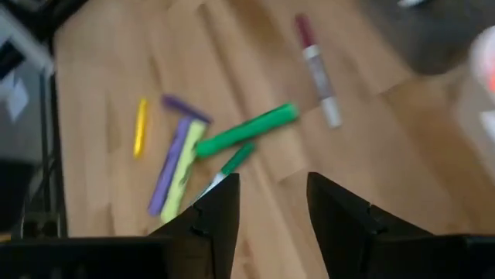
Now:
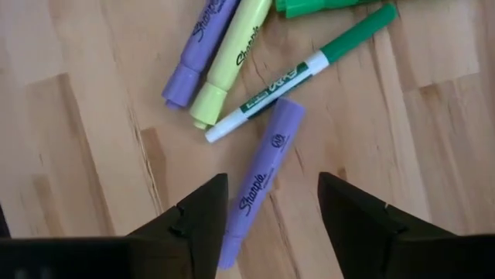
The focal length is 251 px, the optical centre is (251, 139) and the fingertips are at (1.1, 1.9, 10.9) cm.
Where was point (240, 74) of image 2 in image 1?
[186, 190]
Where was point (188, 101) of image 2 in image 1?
[160, 210]
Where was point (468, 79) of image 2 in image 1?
[301, 171]
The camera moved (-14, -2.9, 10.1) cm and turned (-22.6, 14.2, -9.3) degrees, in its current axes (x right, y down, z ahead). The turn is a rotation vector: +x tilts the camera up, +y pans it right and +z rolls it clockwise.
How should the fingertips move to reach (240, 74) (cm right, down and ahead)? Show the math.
In image 1: (186, 190)
Lens distortion: small
Corrected for the turn = (186, 190) rotated by (22.6, -14.2, 9.3) degrees = (112, 71)
Parallax in x = 112 - 240 = -128 px
Pixels from centre = 112 - 251 = -139 px
Depth = (focal length * move right - pixels from centre * move ahead) / parallax = (251 * (-14) - (-139) * 10.1) / (-128) = (-3514 - (-1403.9)) / (-128) = -2110.1 / (-128) = 16.5 cm
Right of the camera = (x - centre x) * depth / focal length = (240 - 251) * 16.5 / 251 = -0.7 cm
Down from the camera = (y - centre y) * depth / focal length = (74 - 139) * 16.5 / 251 = -4.3 cm
From the fingertips = (right, down, depth) - fingertips = (-0.7, -4.3, 16.5) - (1.1, 1.9, 10.9) = (-1.8, -6.2, 5.6) cm
Between the fingers? no
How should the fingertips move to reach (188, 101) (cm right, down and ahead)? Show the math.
In image 1: (160, 210)
Lens distortion: small
Corrected for the turn = (160, 210) rotated by (22.6, -14.2, 9.3) degrees = (80, 89)
Parallax in x = 80 - 188 = -108 px
Pixels from centre = 80 - 251 = -171 px
Depth = (focal length * move right - pixels from centre * move ahead) / parallax = (251 * (-14) - (-171) * 10.1) / (-108) = (-3514 - (-1727.1)) / (-108) = -1786.9 / (-108) = 16.5 cm
Right of the camera = (x - centre x) * depth / focal length = (188 - 251) * 16.5 / 251 = -4.1 cm
Down from the camera = (y - centre y) * depth / focal length = (101 - 139) * 16.5 / 251 = -2.5 cm
From the fingertips = (right, down, depth) - fingertips = (-4.1, -2.5, 16.5) - (1.1, 1.9, 10.9) = (-5.2, -4.4, 5.6) cm
Between the fingers? no
